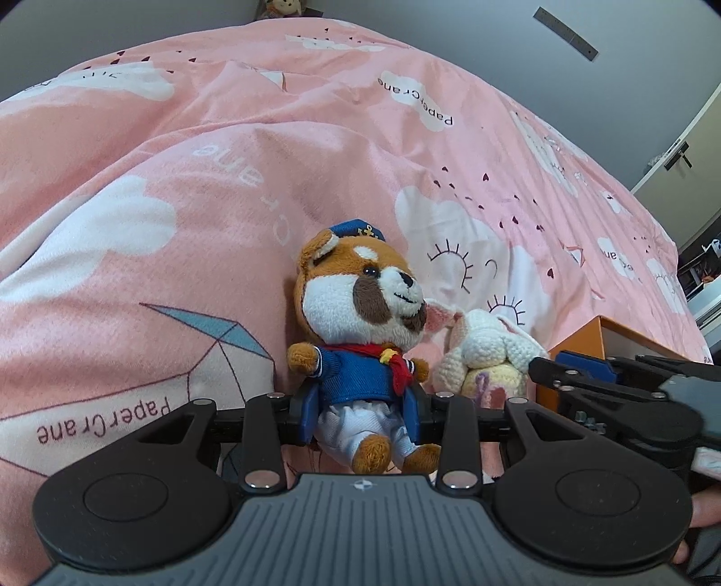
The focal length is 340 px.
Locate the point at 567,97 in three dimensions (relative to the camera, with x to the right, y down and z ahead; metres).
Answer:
(1.227, -1.215, 1.458)

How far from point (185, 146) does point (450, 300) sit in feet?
0.84

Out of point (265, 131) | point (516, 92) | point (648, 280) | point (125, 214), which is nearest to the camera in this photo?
point (125, 214)

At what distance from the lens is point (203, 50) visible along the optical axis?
1.274ft

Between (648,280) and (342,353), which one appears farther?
(648,280)

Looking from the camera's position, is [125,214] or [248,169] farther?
[248,169]

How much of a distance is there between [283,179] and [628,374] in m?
0.27

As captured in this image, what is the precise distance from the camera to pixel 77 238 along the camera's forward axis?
0.10 metres

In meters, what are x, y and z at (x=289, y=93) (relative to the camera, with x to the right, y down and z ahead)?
(-0.085, -0.245, 0.338)

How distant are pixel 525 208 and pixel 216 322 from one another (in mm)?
449

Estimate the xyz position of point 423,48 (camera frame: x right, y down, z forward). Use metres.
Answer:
(0.356, -1.458, 1.525)

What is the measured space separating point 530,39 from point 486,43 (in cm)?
26.7

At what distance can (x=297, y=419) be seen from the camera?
99 millimetres

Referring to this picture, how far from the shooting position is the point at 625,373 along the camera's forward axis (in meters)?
0.18

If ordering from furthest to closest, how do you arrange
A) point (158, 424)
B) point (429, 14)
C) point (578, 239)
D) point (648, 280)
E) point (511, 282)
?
point (429, 14) → point (648, 280) → point (578, 239) → point (511, 282) → point (158, 424)

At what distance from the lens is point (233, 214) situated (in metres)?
0.15

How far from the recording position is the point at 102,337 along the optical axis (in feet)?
0.28

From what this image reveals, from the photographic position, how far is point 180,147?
16.7 centimetres

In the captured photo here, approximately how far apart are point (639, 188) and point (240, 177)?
2.45 m

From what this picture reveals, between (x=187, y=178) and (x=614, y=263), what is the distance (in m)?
0.73

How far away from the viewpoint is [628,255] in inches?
24.27

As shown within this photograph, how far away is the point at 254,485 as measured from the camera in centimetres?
5.8
